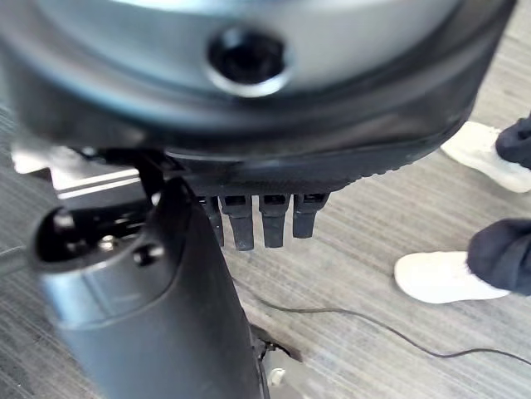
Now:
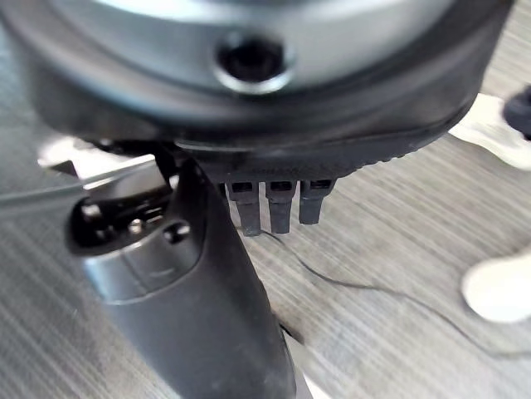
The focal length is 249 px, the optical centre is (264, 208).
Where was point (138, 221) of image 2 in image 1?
moved
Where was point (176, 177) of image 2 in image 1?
moved
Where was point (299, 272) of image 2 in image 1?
[253, 305]
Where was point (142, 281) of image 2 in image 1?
moved
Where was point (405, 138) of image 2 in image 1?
on the gripper
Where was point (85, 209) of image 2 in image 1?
on the gripper
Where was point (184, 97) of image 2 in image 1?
moved
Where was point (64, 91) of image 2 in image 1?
on the gripper
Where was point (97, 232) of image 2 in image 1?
on the gripper
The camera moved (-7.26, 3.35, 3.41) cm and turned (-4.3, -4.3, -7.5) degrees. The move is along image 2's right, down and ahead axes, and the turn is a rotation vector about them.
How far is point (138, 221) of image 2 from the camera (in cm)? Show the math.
Same point in image 1: it moved, so can't triangulate
Depth ≈ 5.6 cm
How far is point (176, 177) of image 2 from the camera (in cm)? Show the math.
Same point in image 1: it moved, so can't triangulate
Depth ≈ 6.2 cm
